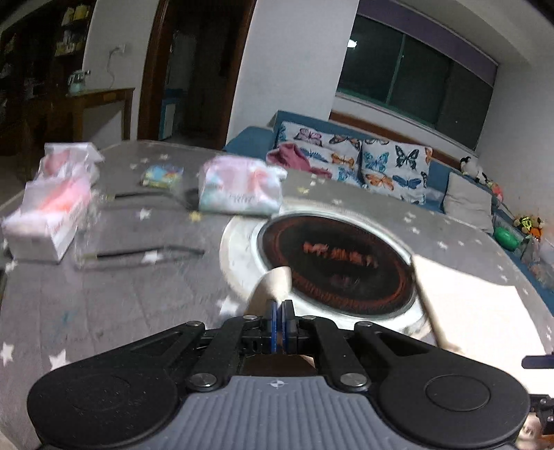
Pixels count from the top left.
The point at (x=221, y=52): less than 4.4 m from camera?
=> yes
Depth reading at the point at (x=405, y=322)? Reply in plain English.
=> Approximately 0.26 m.
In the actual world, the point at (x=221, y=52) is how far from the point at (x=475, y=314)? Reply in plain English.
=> 3.80 m
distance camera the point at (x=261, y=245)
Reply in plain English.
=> Around 0.33 m.
